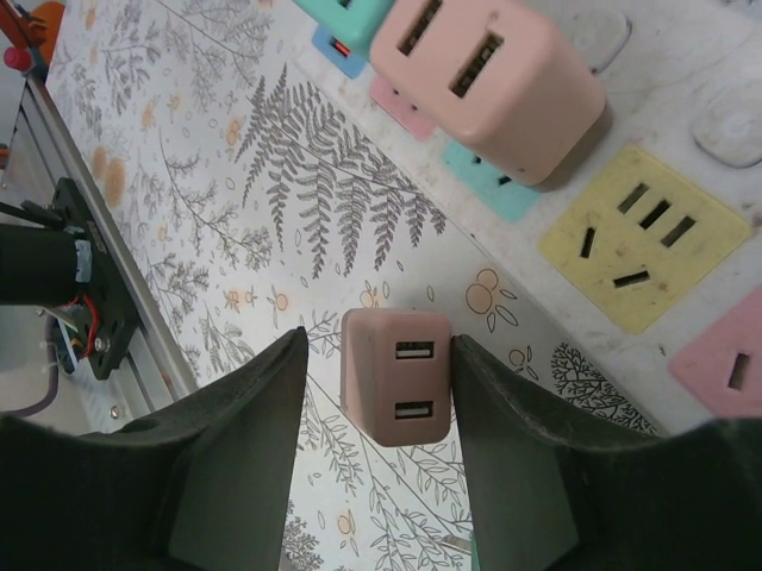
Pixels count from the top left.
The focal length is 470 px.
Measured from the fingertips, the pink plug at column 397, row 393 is 0.7 inches away.
